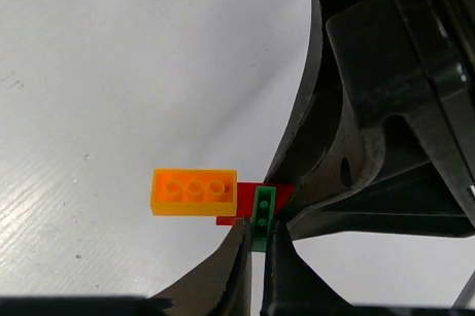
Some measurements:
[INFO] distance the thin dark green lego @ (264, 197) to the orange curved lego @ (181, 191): 31mm
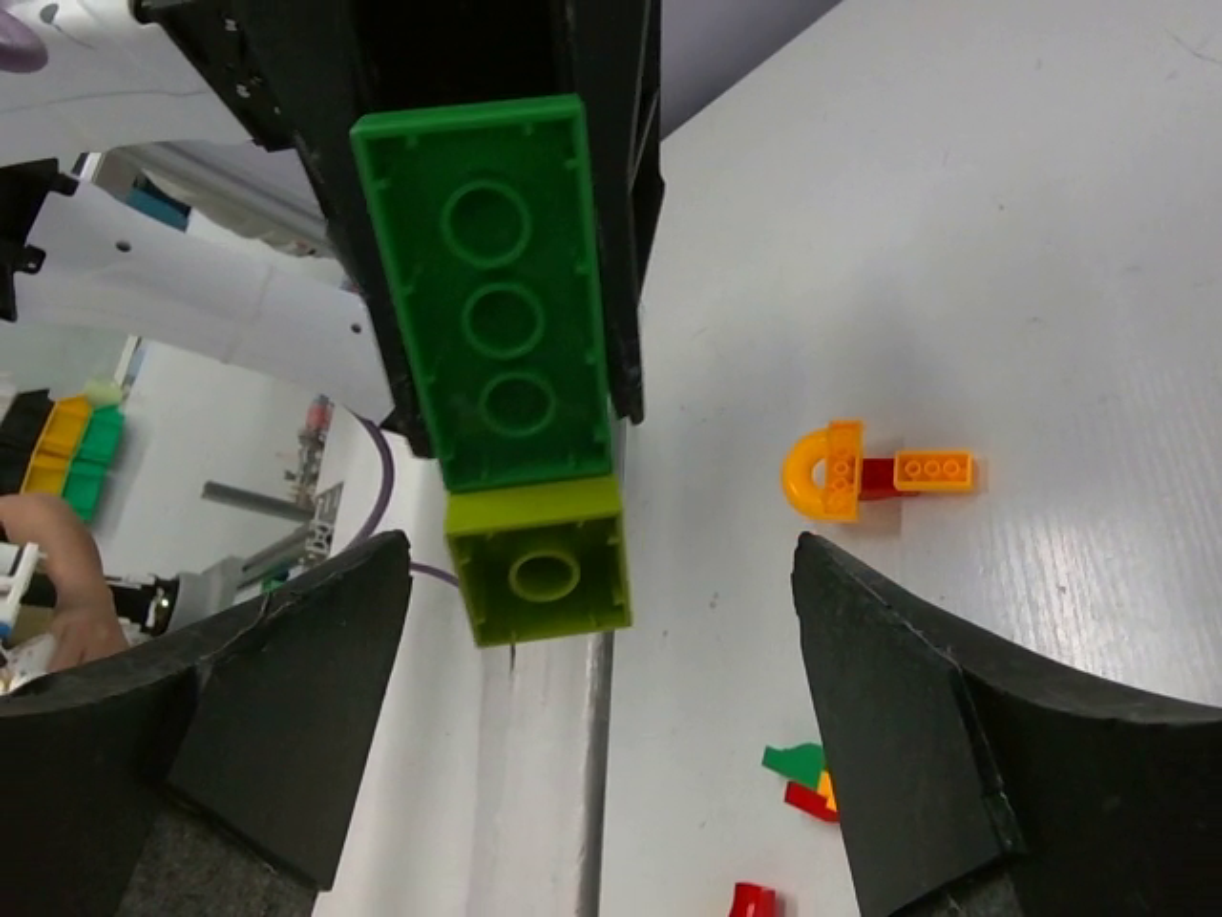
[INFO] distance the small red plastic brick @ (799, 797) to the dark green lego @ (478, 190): 306mm
